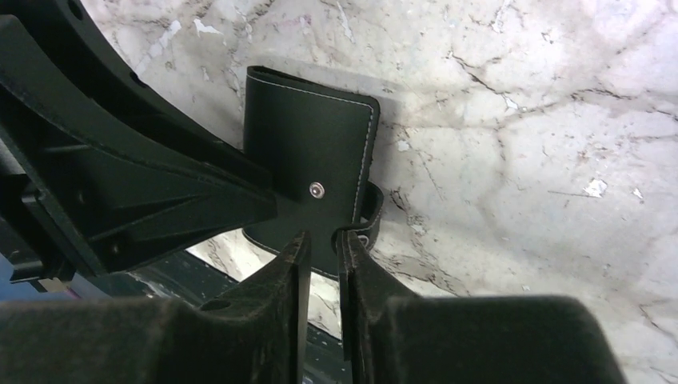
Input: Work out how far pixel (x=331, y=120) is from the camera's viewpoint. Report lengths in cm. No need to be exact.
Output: ~16 cm
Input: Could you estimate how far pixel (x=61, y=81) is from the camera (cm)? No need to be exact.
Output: ~11 cm
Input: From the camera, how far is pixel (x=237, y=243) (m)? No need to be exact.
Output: ~0.25 m
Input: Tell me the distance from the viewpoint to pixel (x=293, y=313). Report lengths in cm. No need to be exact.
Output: ~9 cm
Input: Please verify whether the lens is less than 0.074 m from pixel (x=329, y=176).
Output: no
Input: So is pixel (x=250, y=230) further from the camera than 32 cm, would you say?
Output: no
